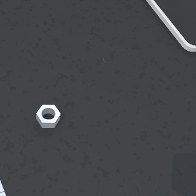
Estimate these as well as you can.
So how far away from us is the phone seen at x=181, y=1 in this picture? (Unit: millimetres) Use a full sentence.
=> The camera sees the phone seen at x=181, y=1 at a depth of 345 millimetres.
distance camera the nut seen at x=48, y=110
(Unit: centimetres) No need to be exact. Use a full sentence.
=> The camera sees the nut seen at x=48, y=110 at a depth of 25 centimetres.
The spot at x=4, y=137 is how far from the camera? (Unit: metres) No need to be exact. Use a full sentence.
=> The spot at x=4, y=137 appears at a camera distance of 0.24 metres.
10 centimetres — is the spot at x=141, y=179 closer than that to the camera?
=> no
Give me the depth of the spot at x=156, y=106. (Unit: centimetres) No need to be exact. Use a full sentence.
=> The depth of the spot at x=156, y=106 is 28 centimetres.
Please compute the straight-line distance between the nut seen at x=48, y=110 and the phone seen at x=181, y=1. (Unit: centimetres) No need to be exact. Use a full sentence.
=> As the crow flies, the nut seen at x=48, y=110 to the phone seen at x=181, y=1 is 19 centimetres.
